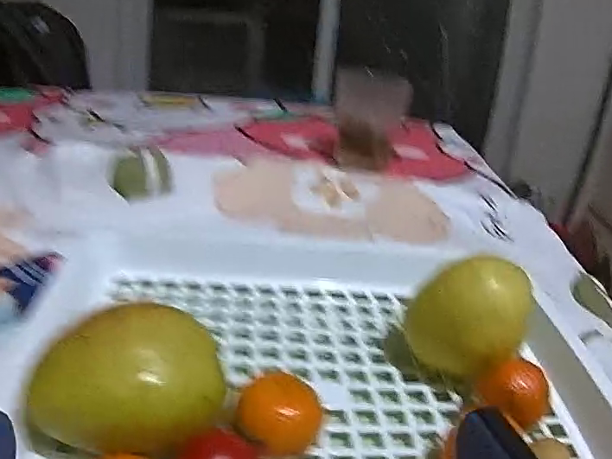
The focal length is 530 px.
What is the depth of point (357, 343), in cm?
30.2
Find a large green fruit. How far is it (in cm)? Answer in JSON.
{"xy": [134, 378], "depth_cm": 18.8}
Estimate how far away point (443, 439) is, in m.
0.237
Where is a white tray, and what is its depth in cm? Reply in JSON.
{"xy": [316, 311], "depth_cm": 32.8}
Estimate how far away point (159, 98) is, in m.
0.841
